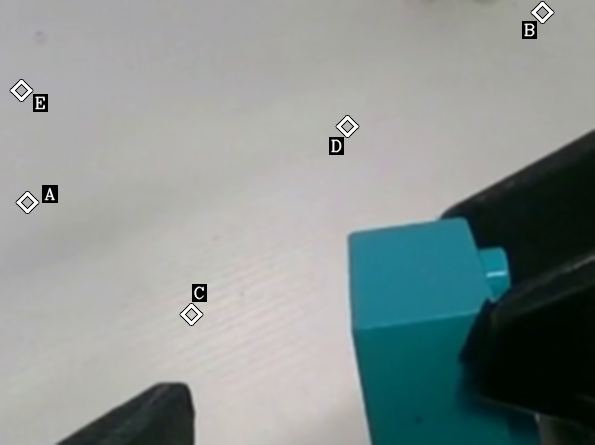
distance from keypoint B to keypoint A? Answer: approximately 30.1 cm
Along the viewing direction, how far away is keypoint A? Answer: approximately 34.1 cm
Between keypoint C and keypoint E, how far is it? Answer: approximately 10.7 cm
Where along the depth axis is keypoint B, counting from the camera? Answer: approximately 48.9 cm
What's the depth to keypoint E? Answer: approximately 35.2 cm
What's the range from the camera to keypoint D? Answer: approximately 41.3 cm
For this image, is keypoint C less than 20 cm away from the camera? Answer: nope
